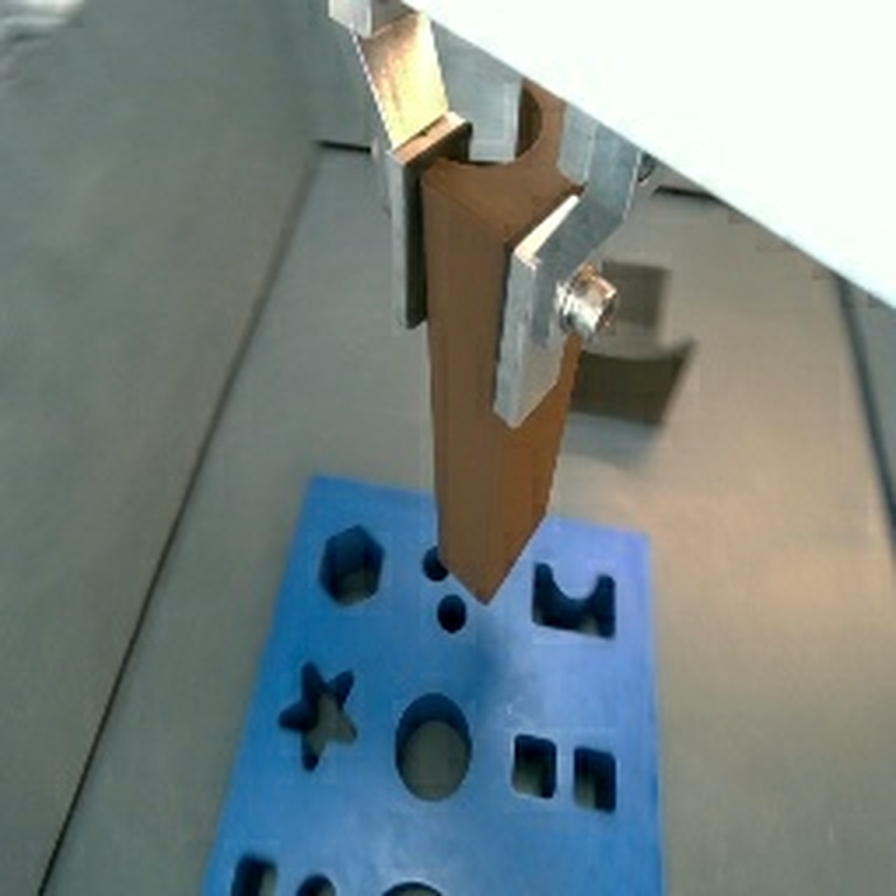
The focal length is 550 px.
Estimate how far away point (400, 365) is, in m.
0.480
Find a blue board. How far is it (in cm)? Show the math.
Location: (404, 729)
Endpoints: (257, 687), (652, 687)
Apparent size = 652 - 257 = 395 px
Physical size: about 22.8 cm
Distance from the camera = focal length * physical size / apparent size = 550 * 22.8 / 395 = 31.7 cm
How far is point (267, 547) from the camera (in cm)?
40.7
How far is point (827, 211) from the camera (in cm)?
6.3
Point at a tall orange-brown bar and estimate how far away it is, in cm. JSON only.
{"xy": [491, 477], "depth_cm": 18.0}
